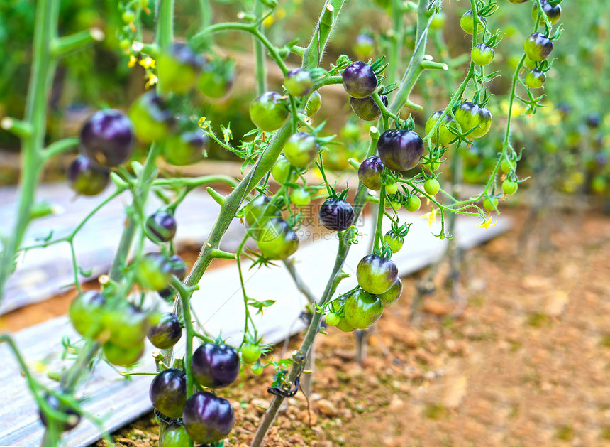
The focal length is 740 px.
Query: What's the actual width across the dark purple tomato at (107, 138)? Answer in centimeters. Digits only.
Result: 2.8
Query: Width of the unripe green tomato at (301, 149) please. Answer in centimeters. Digits only.
Result: 2.1
Query: Next: the tomato cluster at (203, 402) or the green tomato at (150, 118), which is closer to the camera?
Result: green tomato
Query: need width of the green tomato at (150, 118)
Answer in centimeters. Digits only.
Result: 2.6
Query: Ignore everything else; how wide is the tomato cluster at (203, 402)? Answer in centimeters. Digits only.
Result: 5.5
Query: depth from camera for the unripe green tomato at (301, 149)
Answer in centimeters. Digits only.
Result: 44.6
Query: Quick one: depth of the dark purple tomato at (107, 138)? Answer in centimeters. Digits only.
Result: 39.6
